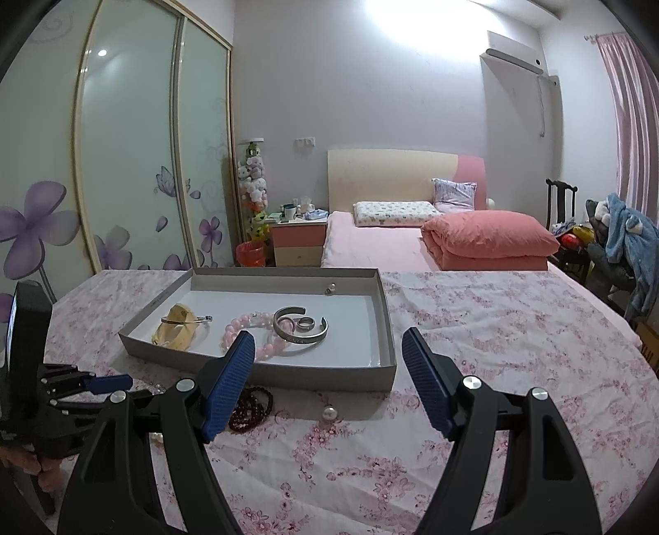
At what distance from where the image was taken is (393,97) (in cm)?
184.0

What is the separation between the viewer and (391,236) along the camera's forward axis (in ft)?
5.27

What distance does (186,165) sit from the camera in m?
1.43

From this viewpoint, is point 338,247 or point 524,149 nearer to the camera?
point 338,247

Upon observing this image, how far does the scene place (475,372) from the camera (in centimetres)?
21.8

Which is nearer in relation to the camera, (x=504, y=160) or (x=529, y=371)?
(x=529, y=371)

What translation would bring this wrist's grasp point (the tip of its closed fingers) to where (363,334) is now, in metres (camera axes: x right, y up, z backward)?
(0.040, -0.043, -0.166)

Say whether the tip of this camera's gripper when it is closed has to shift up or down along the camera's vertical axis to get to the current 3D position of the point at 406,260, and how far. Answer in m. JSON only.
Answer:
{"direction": "up", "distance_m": 0.072}

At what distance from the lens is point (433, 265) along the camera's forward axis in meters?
1.22

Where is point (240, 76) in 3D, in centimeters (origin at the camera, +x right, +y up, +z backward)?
(-84.3, 181.6, -180.7)

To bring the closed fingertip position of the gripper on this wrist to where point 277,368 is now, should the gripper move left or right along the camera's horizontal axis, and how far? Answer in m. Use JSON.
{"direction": "left", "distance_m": 0.046}

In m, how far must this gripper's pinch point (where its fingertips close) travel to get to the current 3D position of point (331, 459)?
0.11

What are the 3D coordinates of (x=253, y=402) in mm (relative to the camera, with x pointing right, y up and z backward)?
(-68, -123, -202)

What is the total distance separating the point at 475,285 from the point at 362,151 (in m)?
1.92

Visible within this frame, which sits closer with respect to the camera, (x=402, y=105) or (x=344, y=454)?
(x=344, y=454)

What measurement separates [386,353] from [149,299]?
0.41 metres

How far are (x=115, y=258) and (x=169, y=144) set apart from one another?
800mm

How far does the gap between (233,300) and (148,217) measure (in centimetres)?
120.4

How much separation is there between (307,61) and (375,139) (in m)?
1.00

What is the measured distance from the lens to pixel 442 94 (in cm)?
177.1

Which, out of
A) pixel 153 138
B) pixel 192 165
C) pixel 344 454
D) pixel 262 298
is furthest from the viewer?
pixel 192 165

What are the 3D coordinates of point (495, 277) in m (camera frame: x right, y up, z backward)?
(0.316, -0.020, -0.409)

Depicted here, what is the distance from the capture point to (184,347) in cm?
25.3

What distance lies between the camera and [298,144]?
2066 mm

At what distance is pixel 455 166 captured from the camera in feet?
6.44

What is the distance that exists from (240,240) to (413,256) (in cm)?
168.6

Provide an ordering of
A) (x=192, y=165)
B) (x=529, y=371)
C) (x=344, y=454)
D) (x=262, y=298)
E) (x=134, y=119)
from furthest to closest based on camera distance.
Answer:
1. (x=192, y=165)
2. (x=134, y=119)
3. (x=262, y=298)
4. (x=529, y=371)
5. (x=344, y=454)
